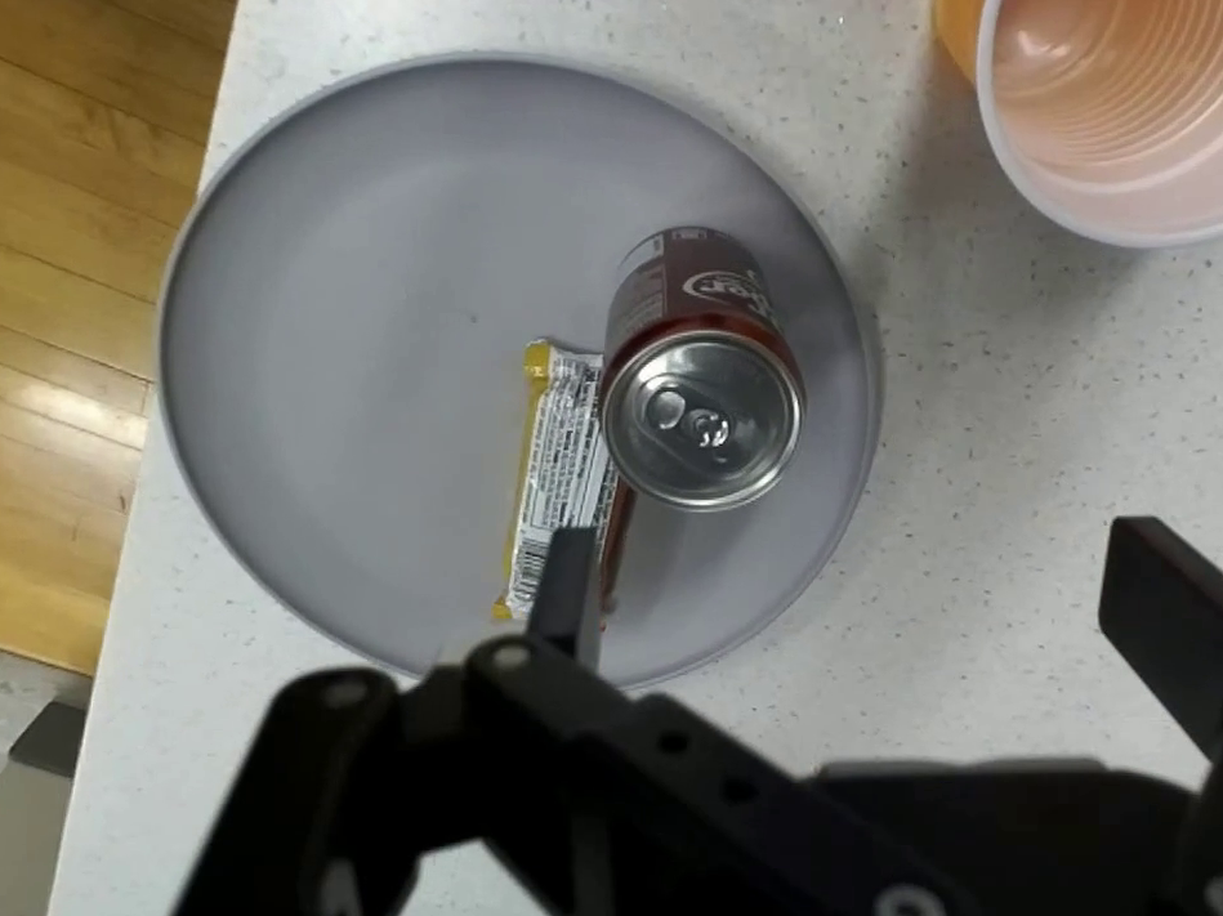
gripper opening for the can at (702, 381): 0.050 m
